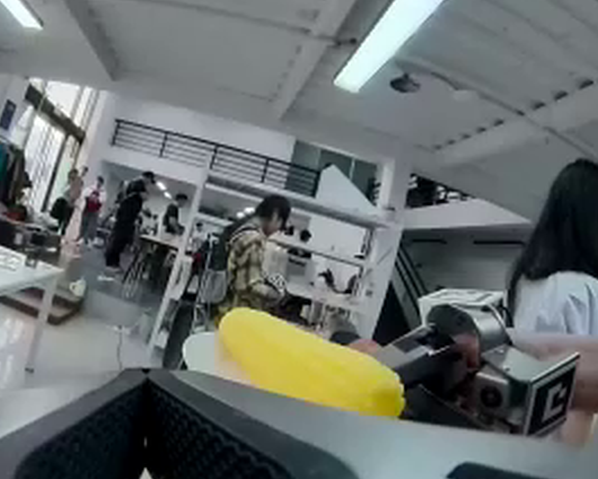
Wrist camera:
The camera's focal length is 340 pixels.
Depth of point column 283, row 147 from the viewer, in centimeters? ~505.8 centimeters
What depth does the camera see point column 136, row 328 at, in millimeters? ~3356 millimeters
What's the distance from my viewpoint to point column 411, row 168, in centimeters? ~433.4 centimeters
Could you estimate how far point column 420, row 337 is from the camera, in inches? ~12.4 inches
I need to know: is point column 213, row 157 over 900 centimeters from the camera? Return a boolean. false
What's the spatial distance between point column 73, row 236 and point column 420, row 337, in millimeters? ~5049 millimeters
